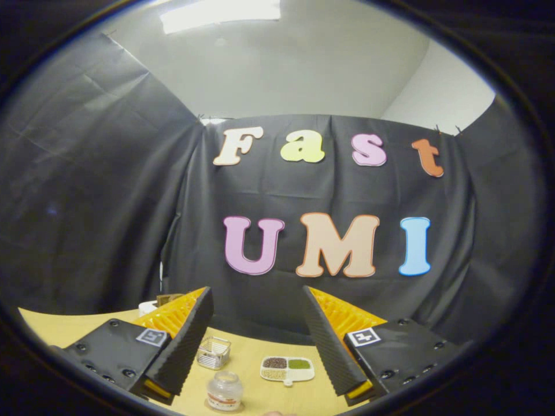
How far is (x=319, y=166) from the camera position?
0.942 m

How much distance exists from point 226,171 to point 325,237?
72.6 centimetres

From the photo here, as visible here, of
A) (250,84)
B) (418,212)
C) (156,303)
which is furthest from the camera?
(250,84)

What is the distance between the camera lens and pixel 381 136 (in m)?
0.921

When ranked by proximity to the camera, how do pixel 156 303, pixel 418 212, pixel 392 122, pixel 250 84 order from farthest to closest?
1. pixel 250 84
2. pixel 392 122
3. pixel 418 212
4. pixel 156 303

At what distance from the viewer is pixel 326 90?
148.8cm

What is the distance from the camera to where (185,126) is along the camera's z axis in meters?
1.161

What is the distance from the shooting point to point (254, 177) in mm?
1020

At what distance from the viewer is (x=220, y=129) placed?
1299mm

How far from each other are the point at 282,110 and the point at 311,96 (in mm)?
343

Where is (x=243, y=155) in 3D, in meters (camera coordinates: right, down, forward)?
(-0.203, -0.370, 1.110)

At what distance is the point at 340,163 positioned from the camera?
0.920 meters

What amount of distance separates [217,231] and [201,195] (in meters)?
0.308

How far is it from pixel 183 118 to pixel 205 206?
2.587 ft

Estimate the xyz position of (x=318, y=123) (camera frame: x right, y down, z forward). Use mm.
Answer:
(266, -611, 1065)

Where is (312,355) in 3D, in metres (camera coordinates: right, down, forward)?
(0.142, 0.607, 0.473)

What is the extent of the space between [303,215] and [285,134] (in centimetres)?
60.3

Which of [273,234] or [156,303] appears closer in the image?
[156,303]

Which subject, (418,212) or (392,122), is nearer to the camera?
(418,212)

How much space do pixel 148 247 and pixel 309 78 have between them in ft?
6.572

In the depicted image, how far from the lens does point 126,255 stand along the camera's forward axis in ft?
2.479

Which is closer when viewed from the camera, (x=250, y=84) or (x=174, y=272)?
(x=174, y=272)

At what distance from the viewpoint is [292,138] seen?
41.73 inches
